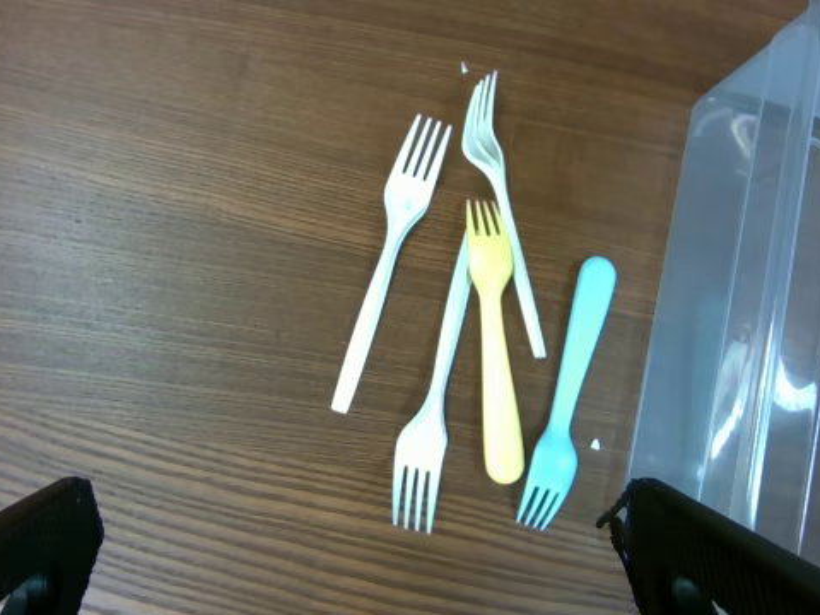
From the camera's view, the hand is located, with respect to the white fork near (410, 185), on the left.
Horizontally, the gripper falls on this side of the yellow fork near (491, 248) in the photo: left
